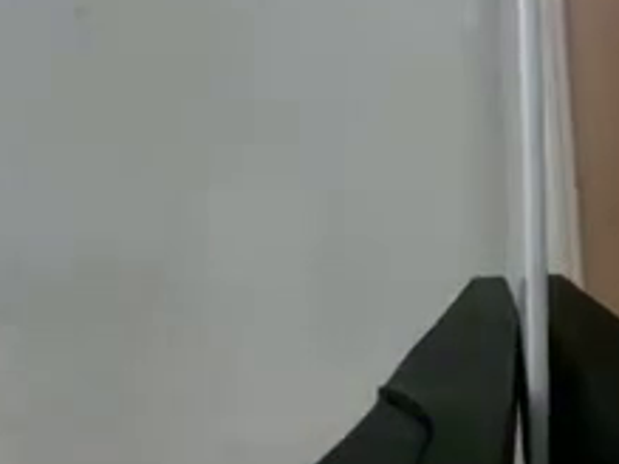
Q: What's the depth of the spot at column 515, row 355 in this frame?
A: About 3.3 inches from the camera.
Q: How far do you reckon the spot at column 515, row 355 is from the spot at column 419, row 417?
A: About 0.7 inches.
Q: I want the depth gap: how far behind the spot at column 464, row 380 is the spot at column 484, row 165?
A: 5.1 inches farther.
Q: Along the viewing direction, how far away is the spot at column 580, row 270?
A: 8.7 inches.
